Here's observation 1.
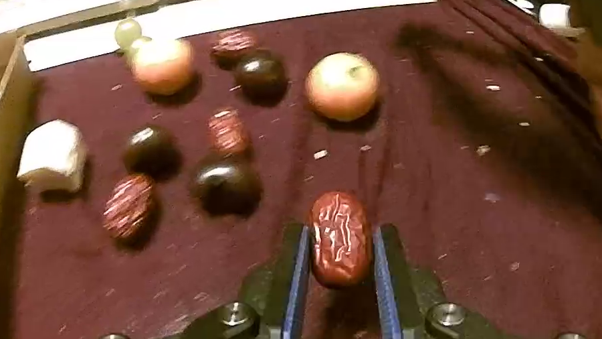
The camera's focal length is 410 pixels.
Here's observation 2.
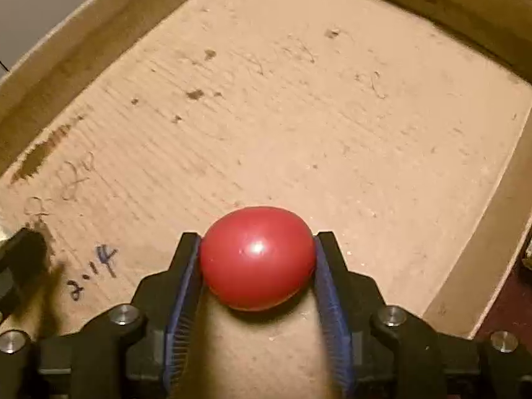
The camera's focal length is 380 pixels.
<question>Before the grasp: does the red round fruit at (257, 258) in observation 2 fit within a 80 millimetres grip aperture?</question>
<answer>Yes</answer>
